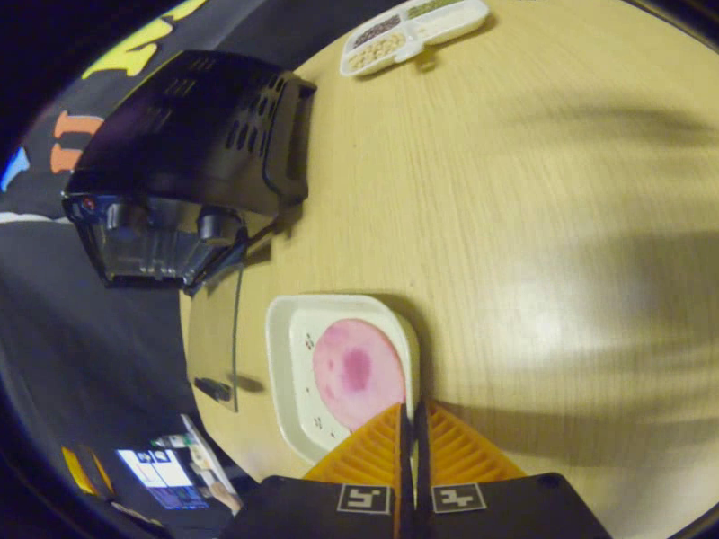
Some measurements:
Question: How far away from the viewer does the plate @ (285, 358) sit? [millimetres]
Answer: 223 mm

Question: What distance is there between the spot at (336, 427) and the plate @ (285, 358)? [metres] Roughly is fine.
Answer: 0.08 m

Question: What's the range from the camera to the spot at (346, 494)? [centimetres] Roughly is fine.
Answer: 6 cm

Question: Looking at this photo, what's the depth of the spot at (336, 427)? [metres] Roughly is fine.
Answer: 0.18 m

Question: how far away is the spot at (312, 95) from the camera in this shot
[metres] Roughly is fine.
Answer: 0.28 m

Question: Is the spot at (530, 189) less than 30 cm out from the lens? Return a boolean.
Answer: true

